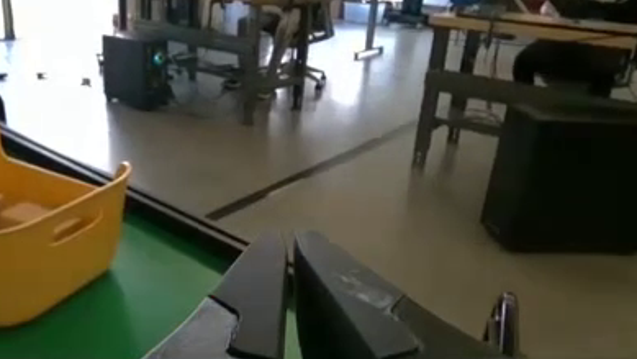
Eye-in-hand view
Prompt: Please tell me the depth of pixel 135,181 as seen from the camera.
A. 5.18 m B. 2.38 m
Response: B

Prompt: Please tell me the depth of pixel 215,163 as seen from the camera.
A. 2.68 m B. 3.93 m
Response: A

Prompt: Please tell me the depth of pixel 41,299 as seen from the camera.
A. 0.32 m B. 0.60 m
Response: A

Prompt: Please tell me the depth of pixel 284,107 as seen from the camera.
A. 3.75 m B. 7.87 m
Response: A

Prompt: Please tell me the depth of pixel 498,245 as seen from the camera.
A. 2.24 m B. 4.80 m
Response: A

